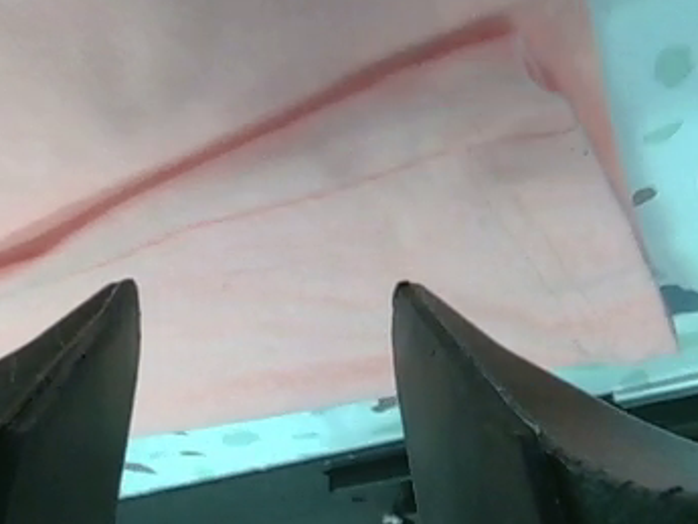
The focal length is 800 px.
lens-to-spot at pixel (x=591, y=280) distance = 222 mm
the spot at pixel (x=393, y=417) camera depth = 310 mm
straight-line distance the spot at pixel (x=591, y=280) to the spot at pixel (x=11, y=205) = 152 mm
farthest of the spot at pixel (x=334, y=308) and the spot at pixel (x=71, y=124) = the spot at pixel (x=334, y=308)
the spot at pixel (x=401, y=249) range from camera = 206 mm
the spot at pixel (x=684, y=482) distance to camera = 61 mm
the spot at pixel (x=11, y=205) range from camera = 184 mm
